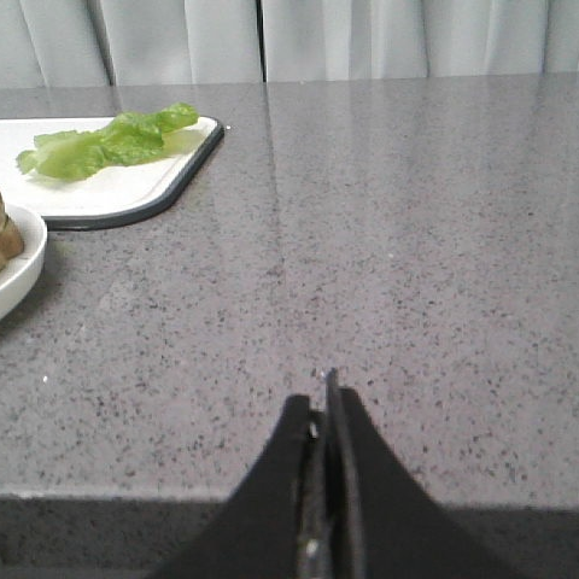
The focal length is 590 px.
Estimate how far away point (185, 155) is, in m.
0.477
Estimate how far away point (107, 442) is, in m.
0.214
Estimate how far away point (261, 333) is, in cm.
26.8
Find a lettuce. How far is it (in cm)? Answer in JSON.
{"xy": [68, 156], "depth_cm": 43.2}
